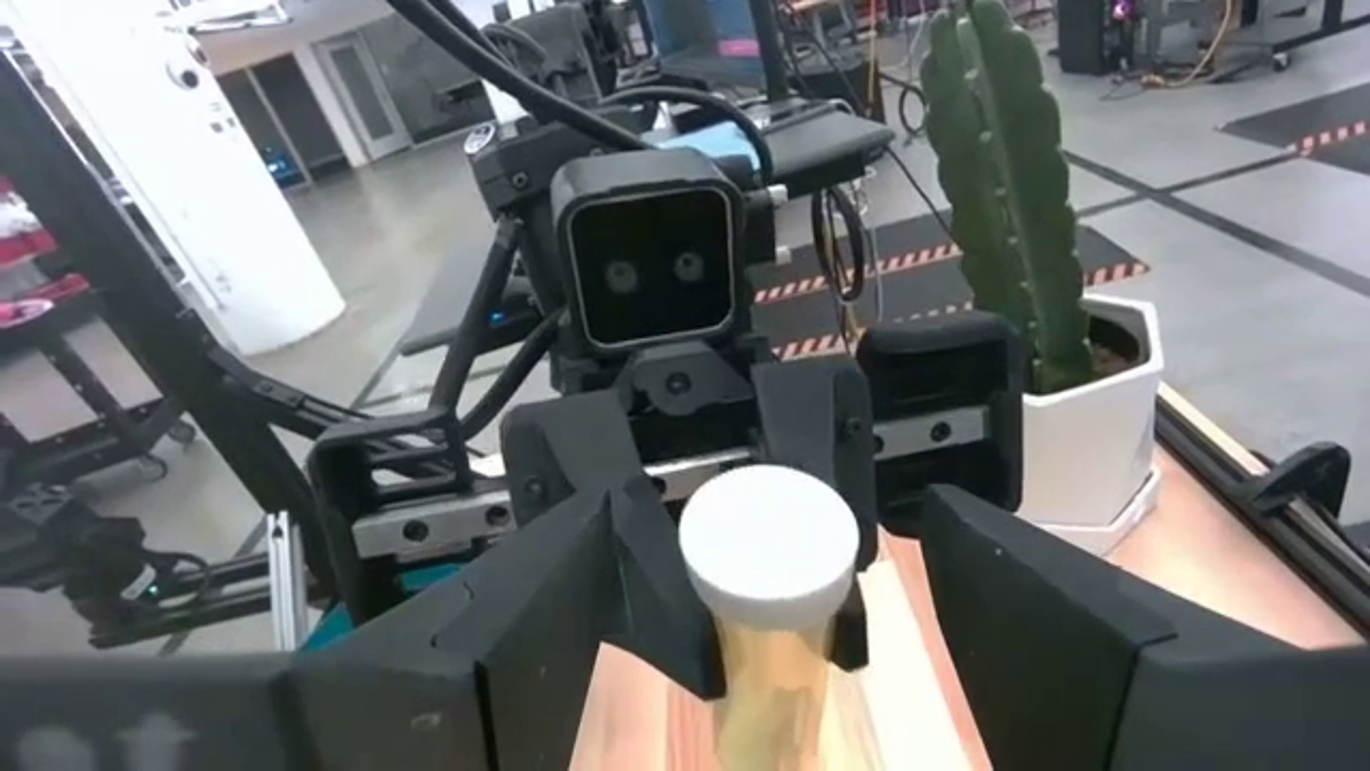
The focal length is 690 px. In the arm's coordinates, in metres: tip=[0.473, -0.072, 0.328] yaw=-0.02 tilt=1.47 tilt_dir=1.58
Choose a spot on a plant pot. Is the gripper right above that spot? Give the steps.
Plant pot: at (1082, 418)
Spot straight below the gripper: (759, 503)
Gap right in the picture ≈ 0.182 m
Gap up in the picture ≈ 0.279 m
Picture right, in the arm's axes = (cos(yaw), sin(yaw)) = (cos(-0.02), sin(-0.02)) = (1.000, -0.020)
Picture up, in the arm's axes = (-sin(yaw), cos(yaw)) = (0.020, 1.000)
Move = gap right · picture right + gap up · picture up = 0.182 · (1.000, -0.020) + 0.279 · (0.020, 1.000) = (0.188, 0.275) m
Target = tip + move = (0.473, -0.072) + (0.188, 0.275) = (0.661, 0.203) m
Length of the move = √(0.188² + 0.275²) = 0.333 m
Lined up (within 0.02 m)? 0.333 ≥ 0.02, so no
